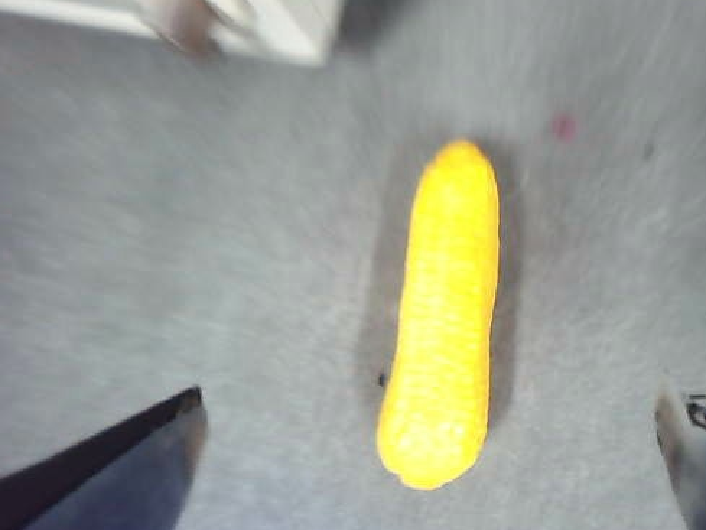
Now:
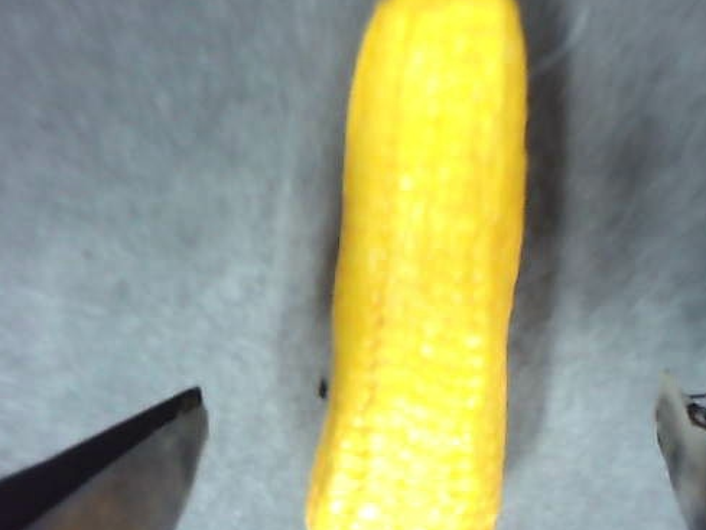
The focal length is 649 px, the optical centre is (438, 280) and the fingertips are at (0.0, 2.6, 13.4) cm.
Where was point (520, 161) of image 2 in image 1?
[496, 243]
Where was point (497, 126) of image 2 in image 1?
[484, 223]
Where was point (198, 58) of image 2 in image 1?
[324, 192]
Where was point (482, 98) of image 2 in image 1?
[477, 209]
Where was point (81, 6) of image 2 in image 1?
[262, 164]
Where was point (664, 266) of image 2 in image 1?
[574, 303]
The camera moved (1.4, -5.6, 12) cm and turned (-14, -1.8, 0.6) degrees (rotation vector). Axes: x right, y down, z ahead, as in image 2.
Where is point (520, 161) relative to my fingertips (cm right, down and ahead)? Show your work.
Match in image 1: (496, 243)
Lens distortion: small
With the camera's turn undone = (496, 243) rotated by (14, 1.8, -0.6) degrees = (519, 77)
Parallax in y = 77 - 161 = -84 px
Pixels from centre = 77 - 280 = -203 px
Depth = (focal length * move down - pixels from centre * move ahead) / parallax = (649 * (-5.6) - (-203) * 12) / (-84) = (-3634.4 - (-2436)) / (-84) = -1198.4 / (-84) = 14.3 cm
Right of the camera = (x - centre x) * depth / focal length = (520 - 438) * 14.3 / 649 = 1.8 cm
Down from the camera = (y - centre y) * depth / focal length = (161 - 280) * 14.3 / 649 = -2.6 cm
From the fingertips = (right, down, depth) - fingertips = (1.8, -2.6, 14.3) - (0.0, 2.6, 13.4) = (1.8, -5.2, 0.9) cm
Would the fingertips close on that exact spot? no
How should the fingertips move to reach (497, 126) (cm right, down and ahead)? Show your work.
Match in image 1: (484, 223)
Lens distortion: small
With the camera's turn undone = (484, 223) rotated by (14, 1.8, -0.6) degrees = (506, 55)
Parallax in y = 55 - 126 = -71 px
Pixels from centre = 55 - 280 = -225 px
Depth = (focal length * move down - pixels from centre * move ahead) / parallax = (649 * (-5.6) - (-225) * 12) / (-71) = (-3634.4 - (-2700)) / (-71) = -934.4 / (-71) = 13.2 cm
Right of the camera = (x - centre x) * depth / focal length = (497 - 438) * 13.2 / 649 = 1.2 cm
Down from the camera = (y - centre y) * depth / focal length = (126 - 280) * 13.2 / 649 = -3.1 cm
From the fingertips = (right, down, depth) - fingertips = (1.2, -3.1, 13.2) - (0.0, 2.6, 13.4) = (1.2, -5.7, -0.2) cm
Would the fingertips close on that exact spot? no
